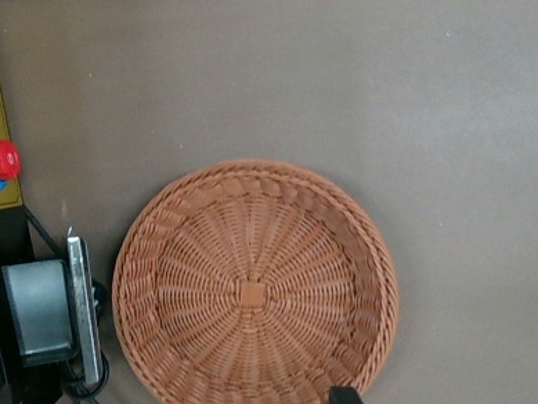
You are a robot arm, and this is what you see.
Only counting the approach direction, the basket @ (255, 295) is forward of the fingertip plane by 16.1 inches.
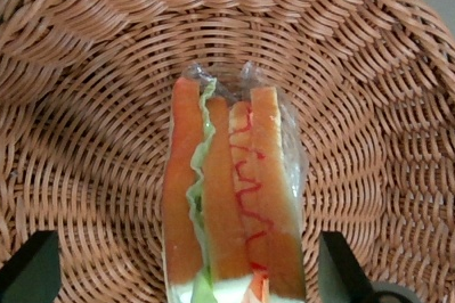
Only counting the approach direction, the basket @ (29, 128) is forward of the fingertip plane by 2.5 inches.
